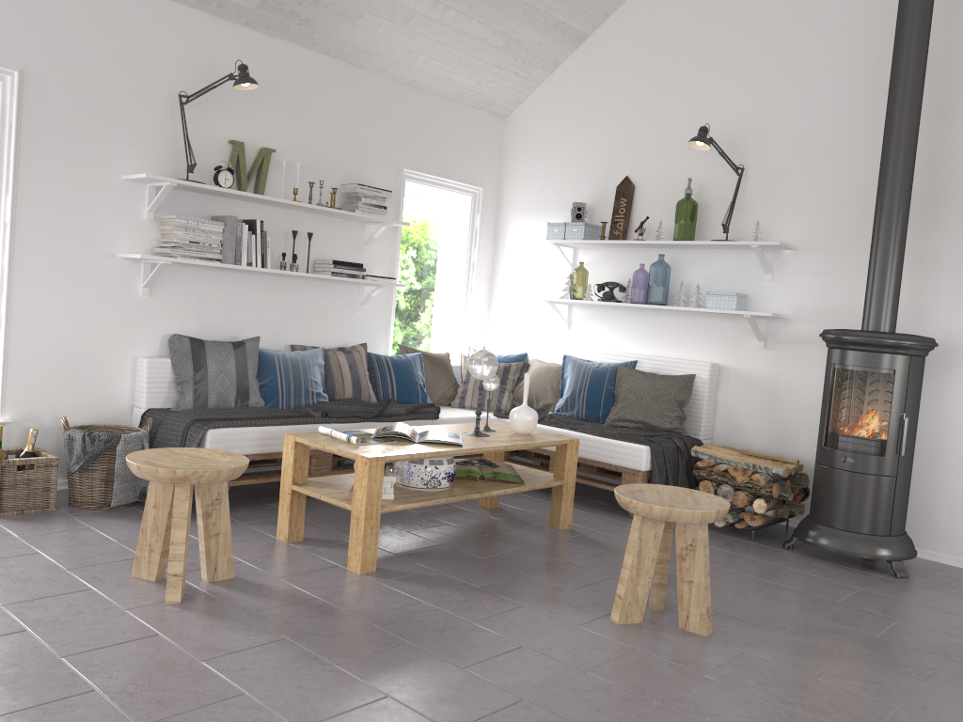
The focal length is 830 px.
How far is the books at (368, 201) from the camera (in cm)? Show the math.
Edges: (345, 199), (386, 202)
Actual size ≈ 26.8 cm
Size in pixels = √((386 - 345)² + (202 - 199)²) = 41 px
Depth = focal length × actual size / size in pixels = 830 × 26.8 / 41 = 542.5 cm
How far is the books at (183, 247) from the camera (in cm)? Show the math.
Edges: (156, 245), (221, 249)
Actual size ≈ 36.7 cm
Size in pixels = √((221 - 156)² + (249 - 245)²) = 65 px
Depth = focal length × actual size / size in pixels = 830 × 36.7 / 65 = 468.6 cm
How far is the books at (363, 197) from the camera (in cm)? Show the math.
Edges: (344, 195), (386, 201)
Actual size ≈ 28.2 cm
Size in pixels = √((386 - 344)² + (201 - 195)²) = 42 px
Depth = focal length × actual size / size in pixels = 830 × 28.2 / 42 = 557.3 cm
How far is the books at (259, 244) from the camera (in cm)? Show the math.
Edges: (259, 220), (259, 266)
Actual size ≈ 27.1 cm
Size in pixels = 266 - 220 = 46 px
Depth = focal length × actual size / size in pixels = 830 × 27.1 / 46 = 489.0 cm
